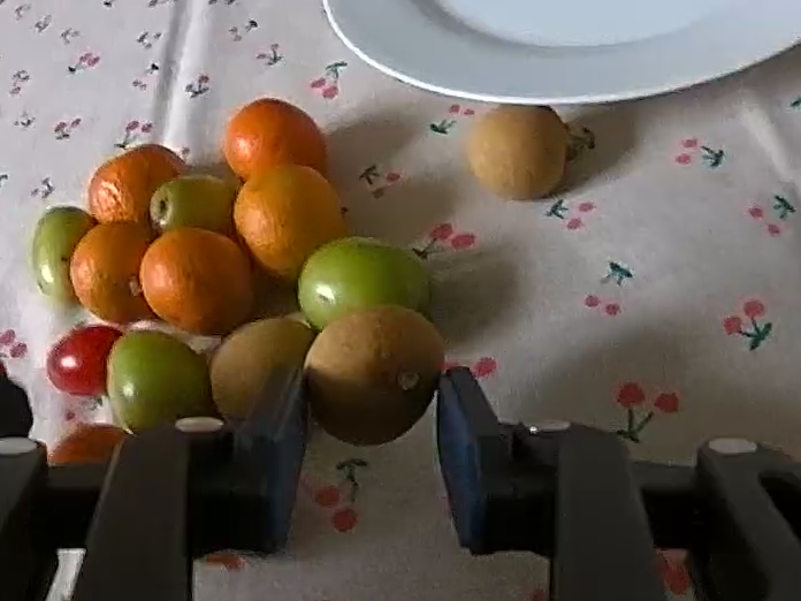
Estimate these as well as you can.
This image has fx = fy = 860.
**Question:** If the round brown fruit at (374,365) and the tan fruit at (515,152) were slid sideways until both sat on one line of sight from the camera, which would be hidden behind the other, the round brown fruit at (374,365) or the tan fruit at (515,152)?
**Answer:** the tan fruit

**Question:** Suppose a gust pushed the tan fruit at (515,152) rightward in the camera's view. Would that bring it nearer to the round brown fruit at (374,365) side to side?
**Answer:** no

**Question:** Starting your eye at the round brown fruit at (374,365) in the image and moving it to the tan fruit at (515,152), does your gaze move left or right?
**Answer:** right

